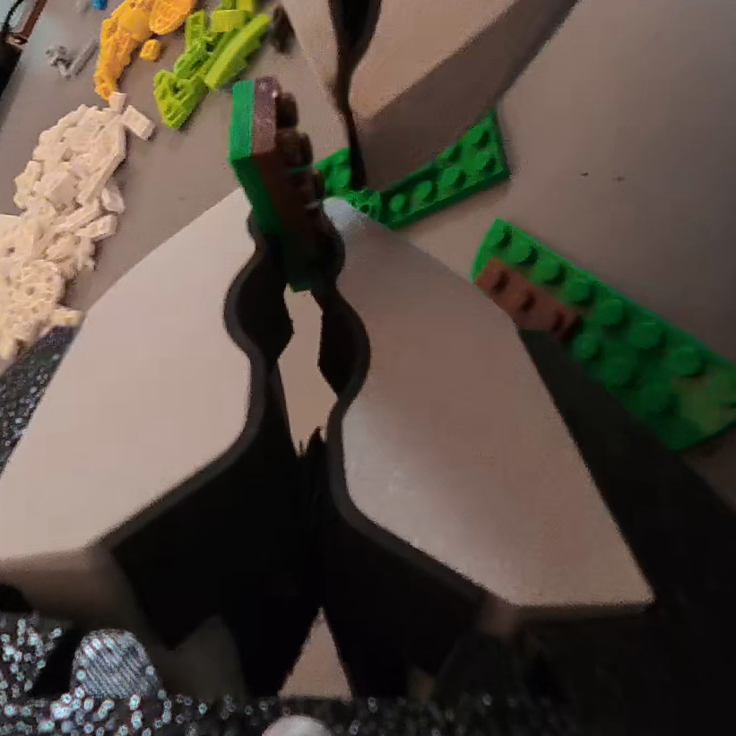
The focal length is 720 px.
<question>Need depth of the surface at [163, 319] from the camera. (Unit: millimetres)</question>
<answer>93</answer>
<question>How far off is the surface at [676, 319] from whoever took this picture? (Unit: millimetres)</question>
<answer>139</answer>
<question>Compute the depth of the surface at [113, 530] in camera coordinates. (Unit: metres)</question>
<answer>0.069</answer>
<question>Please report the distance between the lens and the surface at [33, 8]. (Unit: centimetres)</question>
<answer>42.8</answer>
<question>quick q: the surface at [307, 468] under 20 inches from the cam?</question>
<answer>yep</answer>
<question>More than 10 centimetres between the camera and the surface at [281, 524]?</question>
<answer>yep</answer>
